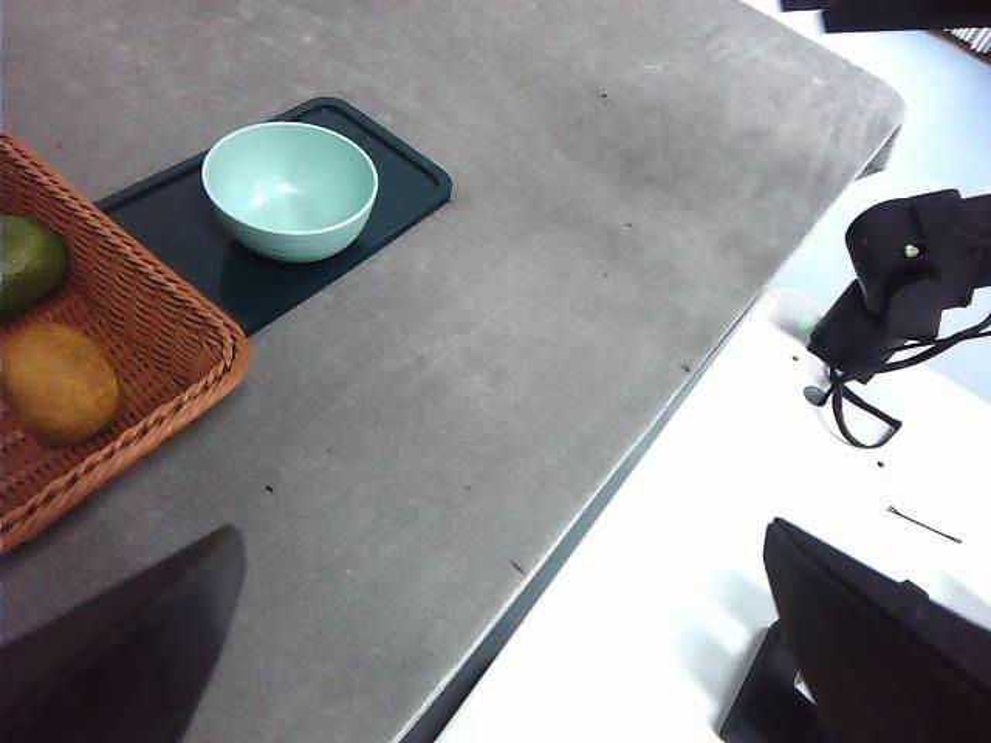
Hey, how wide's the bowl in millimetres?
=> 117mm
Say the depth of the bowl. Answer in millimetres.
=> 559mm
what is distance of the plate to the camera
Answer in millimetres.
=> 615mm
